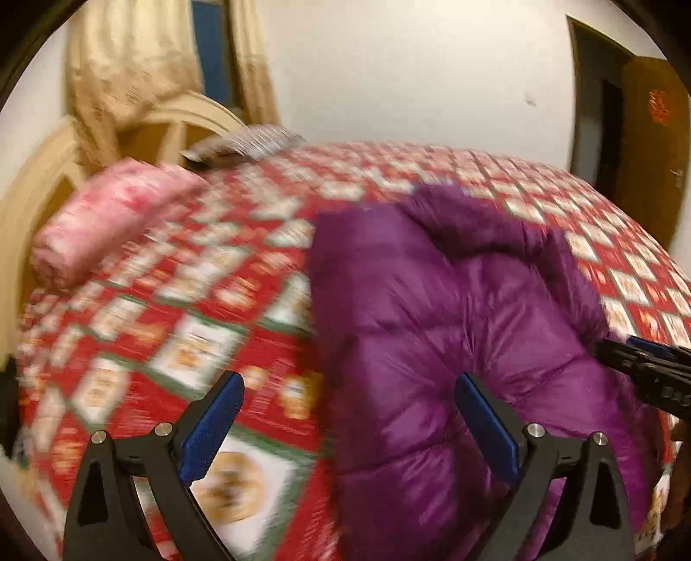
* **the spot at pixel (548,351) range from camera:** 11.0 centimeters.
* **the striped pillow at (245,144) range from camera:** 99.8 centimeters.
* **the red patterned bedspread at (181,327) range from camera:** 24.0 centimeters.
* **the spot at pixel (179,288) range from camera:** 30.1 centimeters.
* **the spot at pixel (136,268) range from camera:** 36.8 centimeters.
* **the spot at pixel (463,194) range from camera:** 19.2 centimeters.
